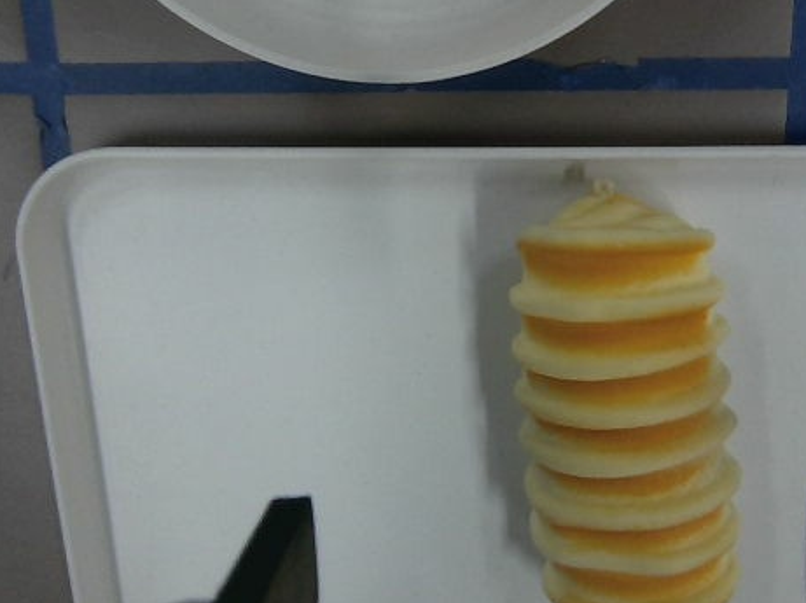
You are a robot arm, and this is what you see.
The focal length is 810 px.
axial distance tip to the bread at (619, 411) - 0.074 metres.
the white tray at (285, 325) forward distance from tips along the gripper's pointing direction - 0.117 metres.
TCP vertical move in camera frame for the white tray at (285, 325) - Up.
